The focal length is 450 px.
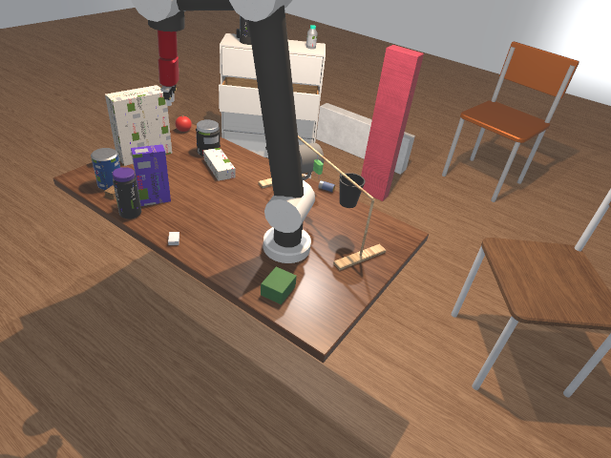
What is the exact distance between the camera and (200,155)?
157.2cm

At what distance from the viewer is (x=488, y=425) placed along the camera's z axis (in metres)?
1.704

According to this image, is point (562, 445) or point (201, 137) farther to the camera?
point (562, 445)

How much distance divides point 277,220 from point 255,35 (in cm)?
43.1

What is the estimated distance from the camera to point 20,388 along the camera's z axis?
5.392 feet

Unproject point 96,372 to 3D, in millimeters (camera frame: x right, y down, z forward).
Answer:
(-797, 549, 1723)

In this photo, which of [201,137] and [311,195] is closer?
[311,195]

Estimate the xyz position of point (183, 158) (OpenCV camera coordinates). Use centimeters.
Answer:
(-42.0, -24.2, 155.5)

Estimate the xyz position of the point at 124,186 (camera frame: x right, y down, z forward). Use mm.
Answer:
(-482, -113, 1200)

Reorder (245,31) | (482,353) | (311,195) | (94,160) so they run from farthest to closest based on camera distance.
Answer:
1. (245,31)
2. (482,353)
3. (94,160)
4. (311,195)

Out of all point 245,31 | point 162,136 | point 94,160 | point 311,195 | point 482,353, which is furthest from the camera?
point 245,31

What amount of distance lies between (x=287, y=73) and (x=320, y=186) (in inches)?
22.50

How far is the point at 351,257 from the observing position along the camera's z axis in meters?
1.217

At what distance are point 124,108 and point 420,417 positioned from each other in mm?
1501

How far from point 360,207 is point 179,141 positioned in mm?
718

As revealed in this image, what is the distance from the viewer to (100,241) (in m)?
2.294

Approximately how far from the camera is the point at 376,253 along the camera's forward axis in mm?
1241

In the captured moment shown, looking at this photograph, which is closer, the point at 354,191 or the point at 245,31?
the point at 354,191

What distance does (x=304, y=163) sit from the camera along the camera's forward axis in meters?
1.356

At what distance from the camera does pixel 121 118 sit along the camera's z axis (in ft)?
4.568

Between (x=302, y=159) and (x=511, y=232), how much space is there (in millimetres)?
1842

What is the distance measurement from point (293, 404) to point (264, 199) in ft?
2.651

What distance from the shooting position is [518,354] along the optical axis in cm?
198.0
